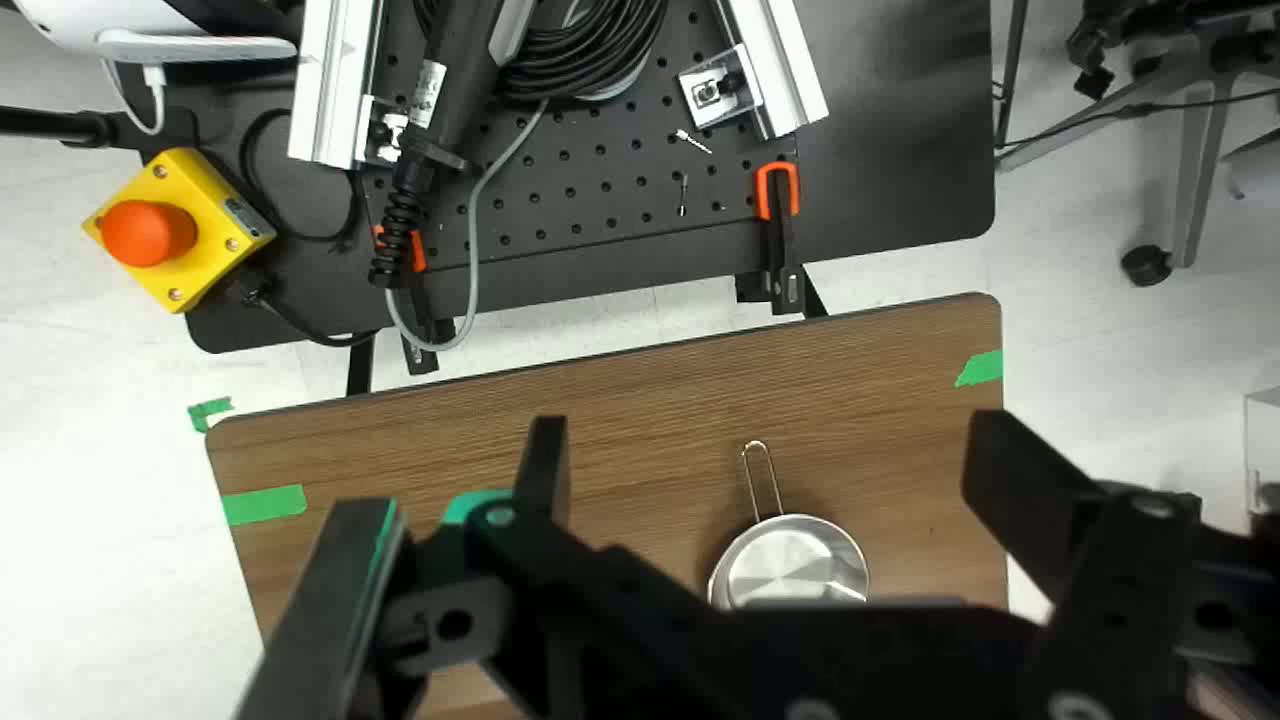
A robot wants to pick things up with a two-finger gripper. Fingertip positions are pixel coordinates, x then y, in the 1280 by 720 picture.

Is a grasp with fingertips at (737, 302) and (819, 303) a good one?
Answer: Yes

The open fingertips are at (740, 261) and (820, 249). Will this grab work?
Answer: Yes

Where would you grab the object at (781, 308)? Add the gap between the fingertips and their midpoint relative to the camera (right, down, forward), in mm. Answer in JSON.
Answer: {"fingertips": [[750, 240], [802, 238]], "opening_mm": 38, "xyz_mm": [95, -87, 520]}

